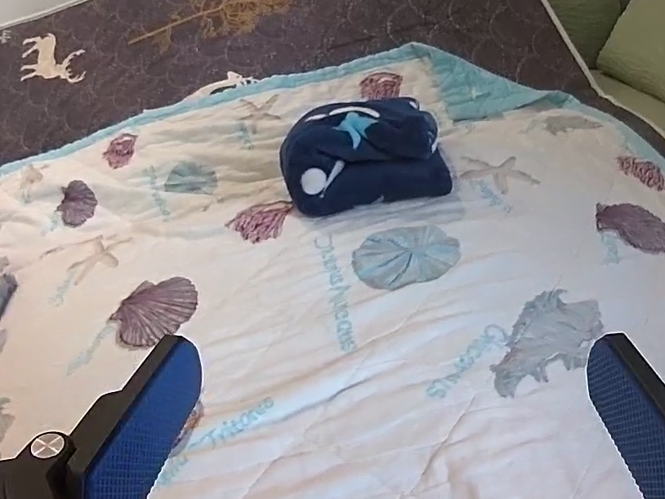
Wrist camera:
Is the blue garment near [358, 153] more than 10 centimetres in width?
Yes
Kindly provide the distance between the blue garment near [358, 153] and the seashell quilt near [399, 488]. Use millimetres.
Best guess: 400 millimetres.
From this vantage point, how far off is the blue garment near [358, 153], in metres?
Its depth is about 0.60 metres.
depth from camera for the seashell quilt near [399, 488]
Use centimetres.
27 centimetres, roughly.
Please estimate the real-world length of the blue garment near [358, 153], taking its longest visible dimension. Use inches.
Maybe 8 inches.
